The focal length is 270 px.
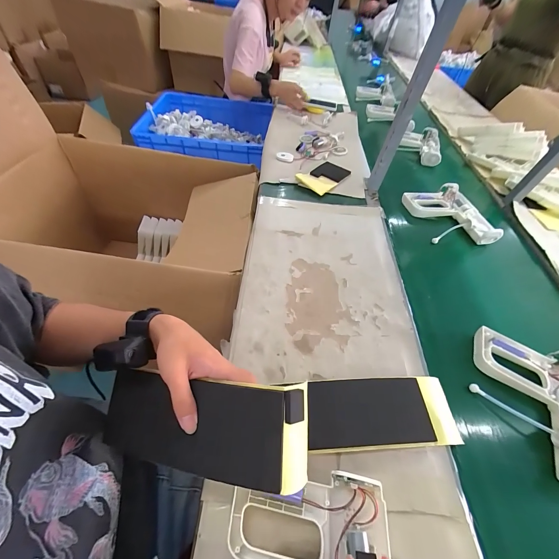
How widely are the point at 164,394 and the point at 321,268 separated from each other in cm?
39.1

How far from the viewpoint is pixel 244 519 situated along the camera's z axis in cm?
32.0

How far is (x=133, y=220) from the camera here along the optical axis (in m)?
1.057

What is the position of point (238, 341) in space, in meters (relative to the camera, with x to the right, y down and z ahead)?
(-0.072, 0.110, 0.471)

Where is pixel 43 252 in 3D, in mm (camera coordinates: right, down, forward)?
(-474, -54, 534)

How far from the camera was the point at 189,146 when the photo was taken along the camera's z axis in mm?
1015

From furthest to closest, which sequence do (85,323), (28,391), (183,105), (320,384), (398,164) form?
1. (183,105)
2. (398,164)
3. (320,384)
4. (85,323)
5. (28,391)

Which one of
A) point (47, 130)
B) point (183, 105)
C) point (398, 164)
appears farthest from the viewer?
point (183, 105)

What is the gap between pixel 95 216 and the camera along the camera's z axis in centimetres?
102.6

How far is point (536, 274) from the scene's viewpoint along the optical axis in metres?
0.682

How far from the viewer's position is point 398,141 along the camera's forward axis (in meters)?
0.692

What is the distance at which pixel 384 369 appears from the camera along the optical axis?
444 mm

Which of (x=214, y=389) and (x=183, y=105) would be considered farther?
(x=183, y=105)

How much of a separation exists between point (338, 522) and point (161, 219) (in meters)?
1.030

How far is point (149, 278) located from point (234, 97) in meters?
1.167

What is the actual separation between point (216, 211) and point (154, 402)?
0.638 m

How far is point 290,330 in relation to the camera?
1.617ft

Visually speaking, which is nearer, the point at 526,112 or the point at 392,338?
the point at 392,338

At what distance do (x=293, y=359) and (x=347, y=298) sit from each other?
17.0cm

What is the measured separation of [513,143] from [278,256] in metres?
0.974

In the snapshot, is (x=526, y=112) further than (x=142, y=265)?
Yes

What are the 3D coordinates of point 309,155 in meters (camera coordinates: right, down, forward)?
(0.101, -0.414, 0.884)

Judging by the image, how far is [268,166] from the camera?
89.4cm
